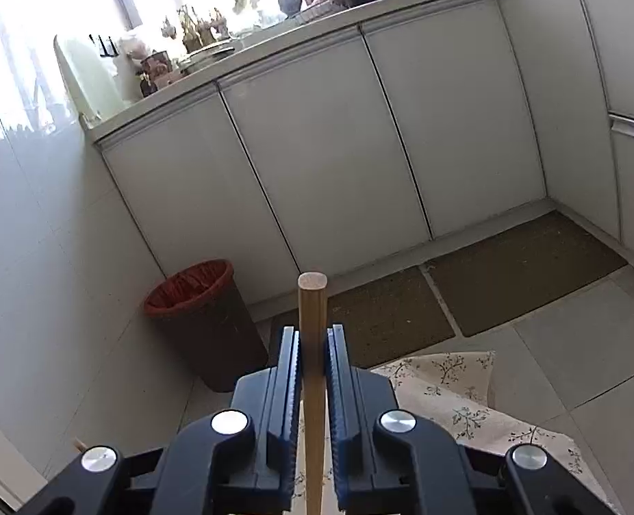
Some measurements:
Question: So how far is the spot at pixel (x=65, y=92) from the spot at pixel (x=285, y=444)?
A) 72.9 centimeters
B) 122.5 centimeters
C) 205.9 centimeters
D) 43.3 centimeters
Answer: B

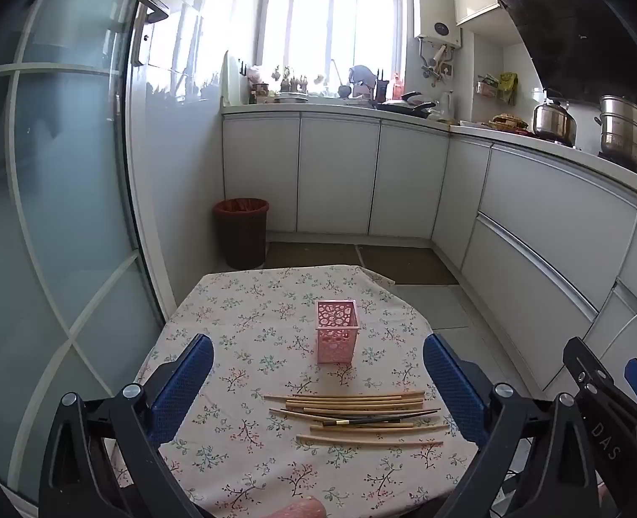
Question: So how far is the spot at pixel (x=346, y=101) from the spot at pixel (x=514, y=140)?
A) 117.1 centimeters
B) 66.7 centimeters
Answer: A

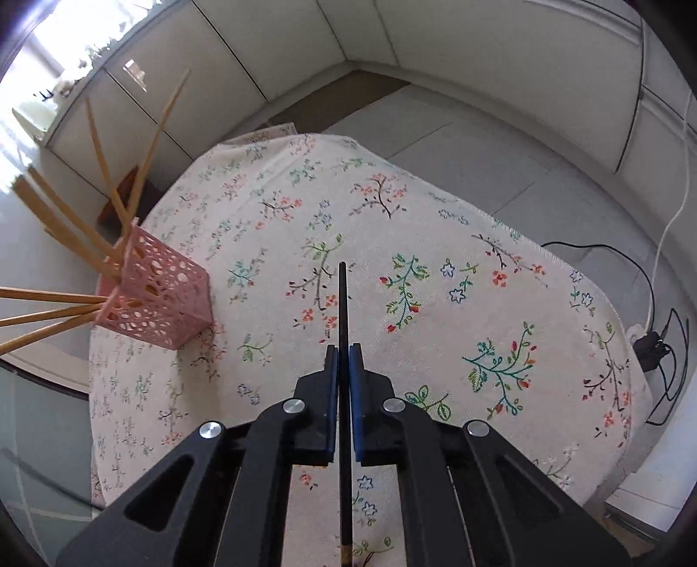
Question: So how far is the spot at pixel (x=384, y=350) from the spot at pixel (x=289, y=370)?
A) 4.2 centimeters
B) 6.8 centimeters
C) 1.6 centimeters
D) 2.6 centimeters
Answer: B

